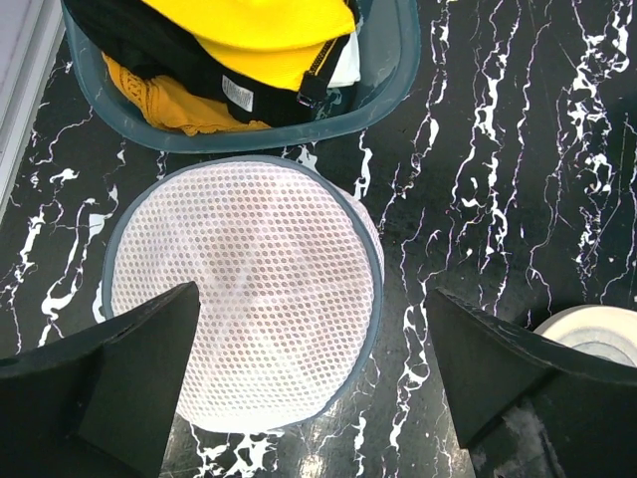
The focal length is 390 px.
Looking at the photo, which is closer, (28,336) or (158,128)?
(158,128)

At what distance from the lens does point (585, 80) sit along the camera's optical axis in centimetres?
40.0

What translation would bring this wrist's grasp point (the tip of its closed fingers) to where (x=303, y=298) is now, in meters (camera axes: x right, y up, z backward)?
(-0.007, -0.011, -0.064)

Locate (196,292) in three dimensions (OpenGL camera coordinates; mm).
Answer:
(-46, -18, -144)

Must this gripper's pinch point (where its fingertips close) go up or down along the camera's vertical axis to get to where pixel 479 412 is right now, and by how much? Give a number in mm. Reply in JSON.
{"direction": "down", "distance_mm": 27}

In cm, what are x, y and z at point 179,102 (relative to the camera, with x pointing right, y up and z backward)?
(-9.5, 9.6, -26.2)

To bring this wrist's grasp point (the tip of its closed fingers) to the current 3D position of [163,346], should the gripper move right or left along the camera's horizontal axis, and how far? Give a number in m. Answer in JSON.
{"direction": "left", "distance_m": 0.043}

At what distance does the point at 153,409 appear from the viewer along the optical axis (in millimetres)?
106

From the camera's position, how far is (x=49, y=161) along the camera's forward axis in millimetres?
328

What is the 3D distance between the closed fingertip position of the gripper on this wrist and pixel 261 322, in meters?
0.071

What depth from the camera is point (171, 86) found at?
271 mm

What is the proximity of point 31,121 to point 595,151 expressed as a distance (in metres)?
0.537

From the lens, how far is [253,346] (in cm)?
21.1

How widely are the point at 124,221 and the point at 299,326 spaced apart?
117 millimetres

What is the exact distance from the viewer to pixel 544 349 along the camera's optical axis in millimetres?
88

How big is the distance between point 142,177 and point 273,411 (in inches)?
9.10

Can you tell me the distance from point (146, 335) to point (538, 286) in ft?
1.260

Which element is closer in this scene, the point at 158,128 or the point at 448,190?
the point at 158,128

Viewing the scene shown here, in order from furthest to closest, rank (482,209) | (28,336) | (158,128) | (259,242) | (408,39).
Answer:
(482,209)
(28,336)
(408,39)
(158,128)
(259,242)

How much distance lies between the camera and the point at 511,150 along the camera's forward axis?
385 millimetres

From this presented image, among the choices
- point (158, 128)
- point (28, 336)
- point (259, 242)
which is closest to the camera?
point (259, 242)

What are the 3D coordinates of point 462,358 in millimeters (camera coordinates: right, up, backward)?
(43, -35, -116)

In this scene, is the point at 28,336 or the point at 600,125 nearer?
the point at 28,336

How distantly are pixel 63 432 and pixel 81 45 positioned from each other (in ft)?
0.939

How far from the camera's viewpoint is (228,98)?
0.993ft

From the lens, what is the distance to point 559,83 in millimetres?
396

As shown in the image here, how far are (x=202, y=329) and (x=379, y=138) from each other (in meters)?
0.245
